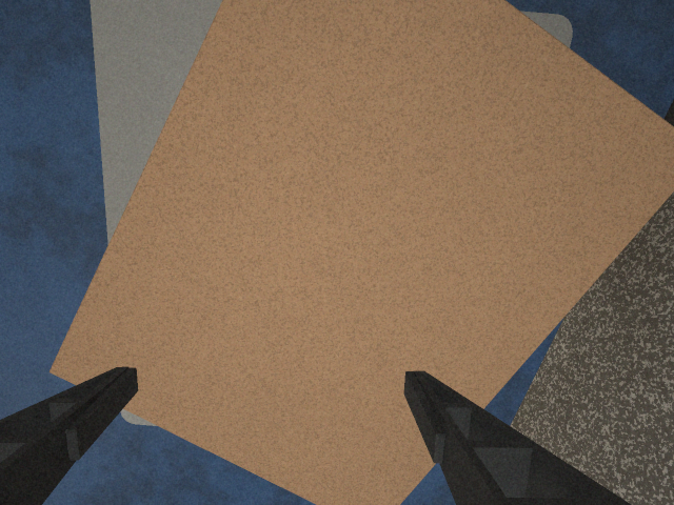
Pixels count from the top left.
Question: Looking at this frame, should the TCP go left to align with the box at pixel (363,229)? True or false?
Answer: false

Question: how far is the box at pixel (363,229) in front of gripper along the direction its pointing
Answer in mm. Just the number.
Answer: 75

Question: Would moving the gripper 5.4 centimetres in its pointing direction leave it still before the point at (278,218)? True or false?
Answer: true

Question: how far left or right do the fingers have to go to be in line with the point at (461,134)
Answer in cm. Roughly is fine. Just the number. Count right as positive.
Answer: 7

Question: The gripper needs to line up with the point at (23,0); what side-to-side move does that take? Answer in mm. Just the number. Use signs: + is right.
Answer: -159

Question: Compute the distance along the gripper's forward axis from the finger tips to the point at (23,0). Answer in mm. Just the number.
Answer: 148

